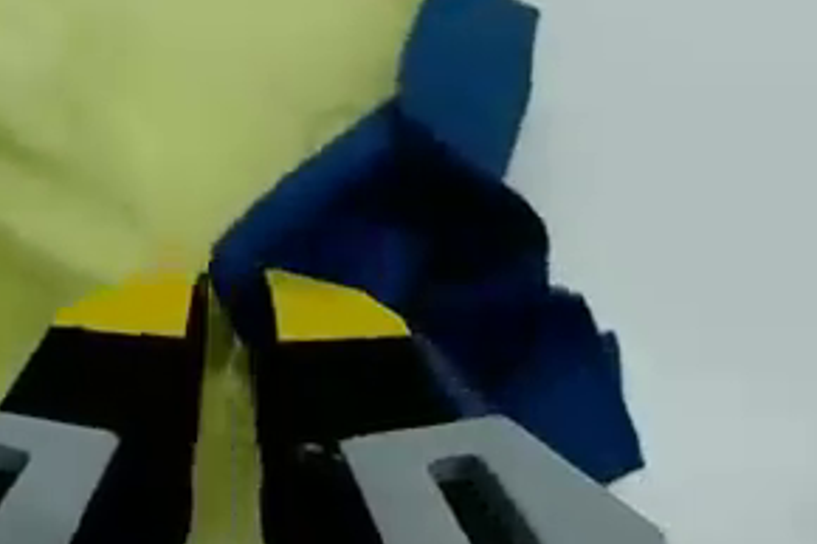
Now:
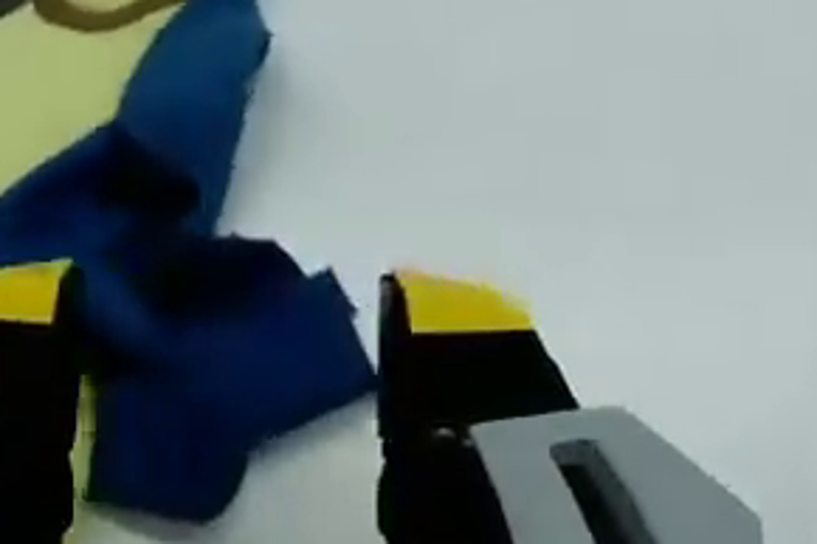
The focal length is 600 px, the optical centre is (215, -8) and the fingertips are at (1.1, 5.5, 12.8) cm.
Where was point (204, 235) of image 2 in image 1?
[540, 279]
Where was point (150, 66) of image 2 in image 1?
[427, 38]
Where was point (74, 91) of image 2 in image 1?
[301, 28]
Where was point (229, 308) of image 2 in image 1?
[520, 369]
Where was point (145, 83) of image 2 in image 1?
[424, 59]
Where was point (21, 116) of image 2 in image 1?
[230, 40]
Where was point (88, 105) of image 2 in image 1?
[325, 54]
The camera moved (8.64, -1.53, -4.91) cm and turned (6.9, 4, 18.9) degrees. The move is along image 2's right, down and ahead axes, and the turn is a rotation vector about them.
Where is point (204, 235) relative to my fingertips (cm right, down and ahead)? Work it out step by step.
Same point in image 1: (540, 279)
Lens distortion: too large to triangulate
Depth by eye ≈ 16.9 cm
Right of the camera ≈ -0.3 cm
Down from the camera ≈ 7.3 cm
Offset = (right, down, depth) - fingertips = (-0.3, 7.3, 16.9) - (1.1, 5.5, 12.8) = (-1.4, 1.8, 4.1) cm
Between the fingers? no
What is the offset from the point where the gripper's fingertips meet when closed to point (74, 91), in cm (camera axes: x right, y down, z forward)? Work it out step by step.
Same point in image 1: (301, 28)
Lens distortion: small
Corrected for the turn = (301, 28) rotated by (-6.9, -4, -18.9) degrees = (279, 76)
Disparity in x = 279 - 74 = 205 px
Pixels from centre = 279 - 215 = 64 px
Depth = (focal length · move right - pixels from centre · move ahead) / disparity = (600 · 8.64 - 64 · (-4.91)) / 205 = (5184 - (-314.24)) / 205 = 5498.24 / 205 = 26.8 cm
Right of the camera ≈ -6.5 cm
Down from the camera ≈ 4.6 cm
Offset = (right, down, depth) - fingertips = (-6.5, 4.6, 26.8) - (1.1, 5.5, 12.8) = (-7.6, -0.9, 14.0) cm
Between the fingers? no
